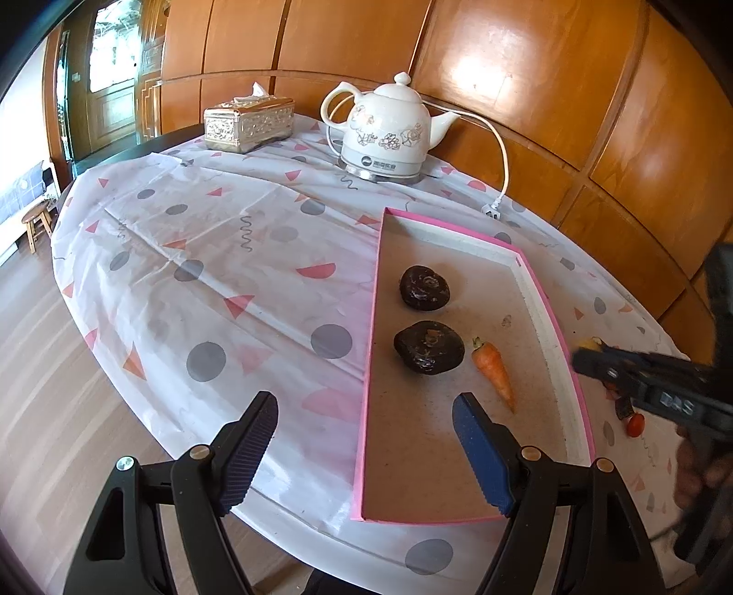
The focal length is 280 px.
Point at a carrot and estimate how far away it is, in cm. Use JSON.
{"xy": [494, 370], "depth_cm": 20.3}
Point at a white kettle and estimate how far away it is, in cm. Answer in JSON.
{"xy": [385, 133], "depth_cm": 36.5}
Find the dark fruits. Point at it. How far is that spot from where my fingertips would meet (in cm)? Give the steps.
Where the fingertips would meet: at (363, 392), depth ≈ 13.1 cm
Dark fruits: at (424, 287), depth ≈ 23.4 cm
Forward = object depth - fingertip depth = 23.4 - 13.1 = 10.3 cm
Right of the fingertips ≈ 5.1 cm
Down from the fingertips ≈ -6.1 cm
Total distance = √(forward² + right² + down²) = √(10.3² + 5.1² + (-6.1)²) = 13.0 cm
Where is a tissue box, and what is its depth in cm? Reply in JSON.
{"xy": [250, 121], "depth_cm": 40.2}
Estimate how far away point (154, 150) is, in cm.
42.5
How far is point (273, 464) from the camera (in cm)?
14.9
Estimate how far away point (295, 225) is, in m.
0.300
